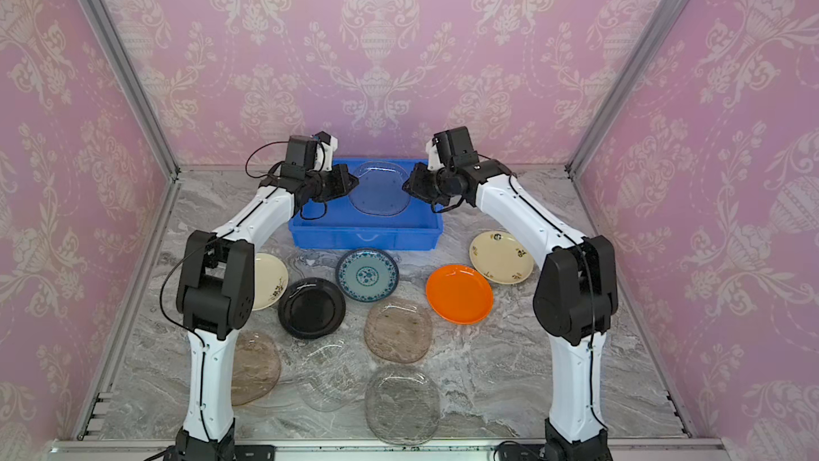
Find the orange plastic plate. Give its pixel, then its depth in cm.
(459, 294), 96.1 cm
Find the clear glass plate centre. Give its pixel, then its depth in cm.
(331, 376), 86.2 cm
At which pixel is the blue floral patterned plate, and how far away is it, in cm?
(369, 275), 100.6 cm
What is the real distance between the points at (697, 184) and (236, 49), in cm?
102.2
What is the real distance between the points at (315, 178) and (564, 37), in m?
0.655
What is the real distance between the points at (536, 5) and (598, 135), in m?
0.437
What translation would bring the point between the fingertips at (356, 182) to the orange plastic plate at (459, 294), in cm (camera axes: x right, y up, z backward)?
23.4, -25.8, 3.0
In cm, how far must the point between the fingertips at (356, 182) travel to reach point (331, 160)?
10.5
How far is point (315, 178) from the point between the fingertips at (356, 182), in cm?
15.3
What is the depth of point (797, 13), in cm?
66.0
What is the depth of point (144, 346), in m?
0.903
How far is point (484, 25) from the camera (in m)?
0.937
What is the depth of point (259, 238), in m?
0.656
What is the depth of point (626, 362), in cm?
87.7
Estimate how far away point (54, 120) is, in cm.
79.7
